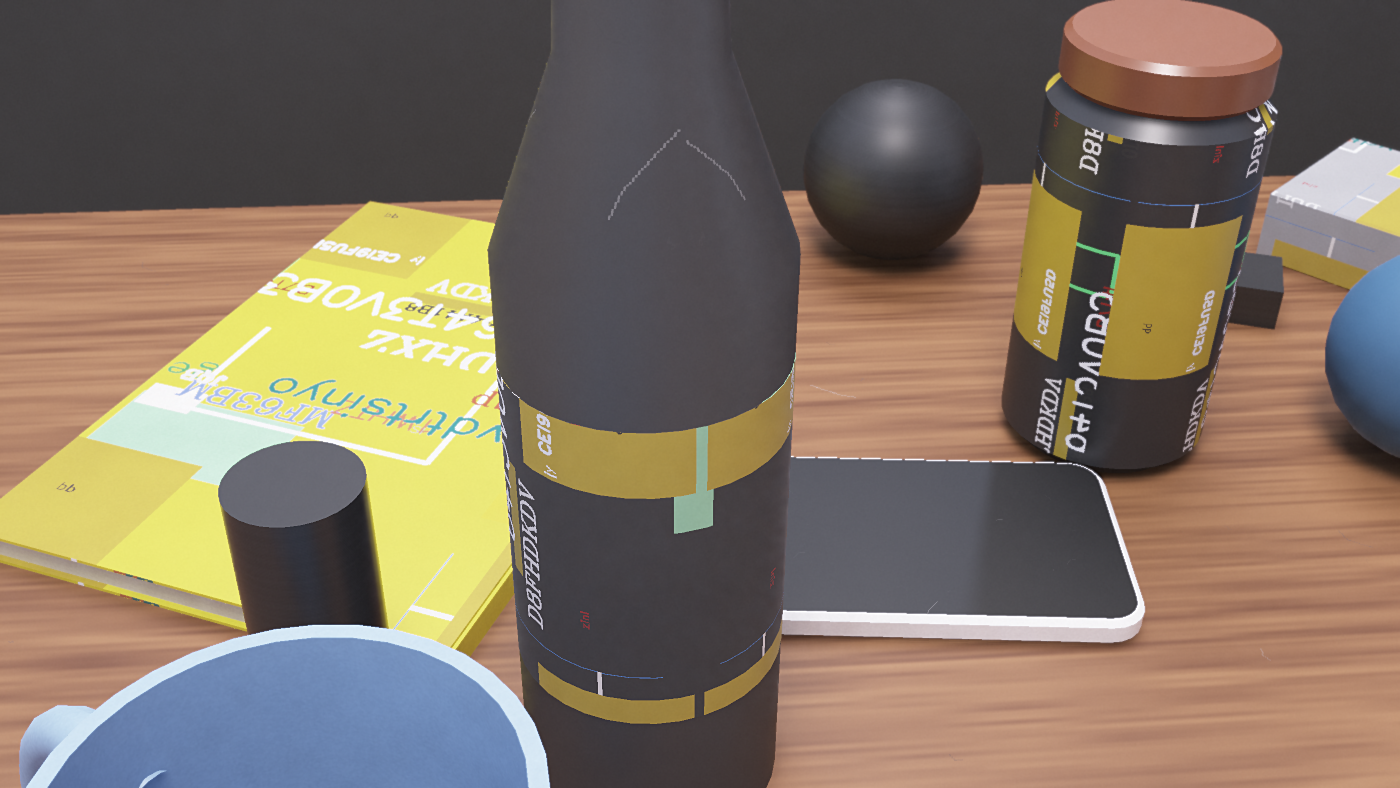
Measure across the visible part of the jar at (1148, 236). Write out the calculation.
Physical size ≈ 6.1 cm
Edges: (1029, 208), (1242, 259)
Size in the image = √((1242 − 1029)² + (259 − 208)²) = 219 px
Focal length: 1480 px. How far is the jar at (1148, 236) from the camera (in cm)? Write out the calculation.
Distance = focal length × physical size / size in the image = 1480 × 6.1 / 219 = 41.2 cm
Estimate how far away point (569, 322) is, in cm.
26.2
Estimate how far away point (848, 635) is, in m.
0.392
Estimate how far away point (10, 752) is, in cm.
35.8
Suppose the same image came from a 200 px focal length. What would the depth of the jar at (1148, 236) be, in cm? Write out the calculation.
Distance = focal length × physical size / size in the image = 200 × 6.1 / 219 = 5.6 cm
